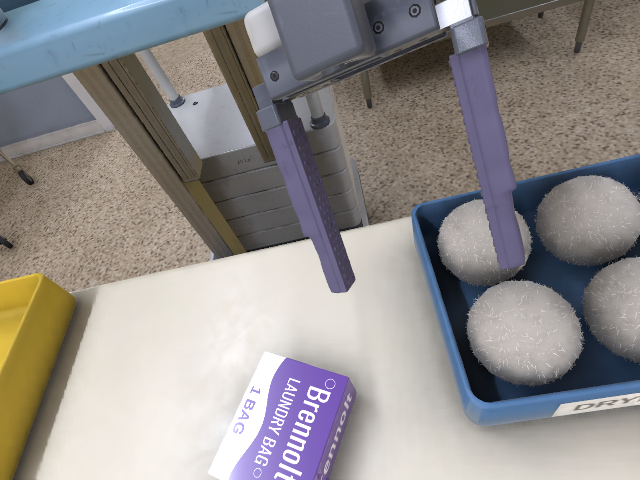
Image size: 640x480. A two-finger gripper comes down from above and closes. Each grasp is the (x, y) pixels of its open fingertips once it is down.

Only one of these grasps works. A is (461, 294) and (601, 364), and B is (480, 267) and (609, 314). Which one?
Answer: A

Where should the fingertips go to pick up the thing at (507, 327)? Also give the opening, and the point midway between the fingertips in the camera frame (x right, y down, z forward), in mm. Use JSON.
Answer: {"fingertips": [[451, 311], [602, 366]], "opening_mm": 88, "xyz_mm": [126, 61, 250]}

